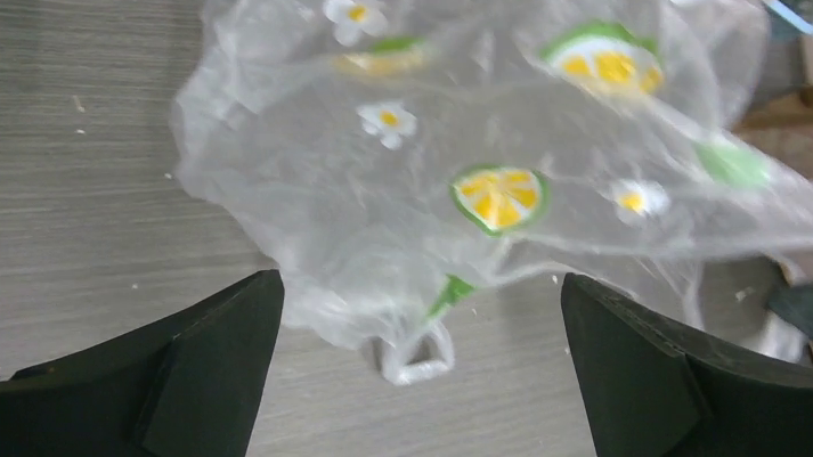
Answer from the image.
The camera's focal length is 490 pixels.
gripper aperture needed for the lemon at pixel [498, 193]? In centimetres, please.
4.6
how far apart the lemon at pixel [498, 193] and the bag at pixel [452, 136]
In centimetres, please.
4.0
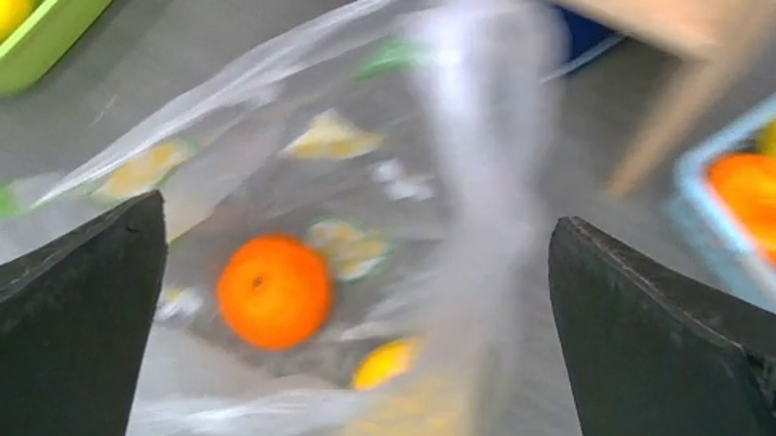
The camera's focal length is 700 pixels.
gripper aperture needed for the orange at pixel [274, 290]? In centimetres, please.
7.3
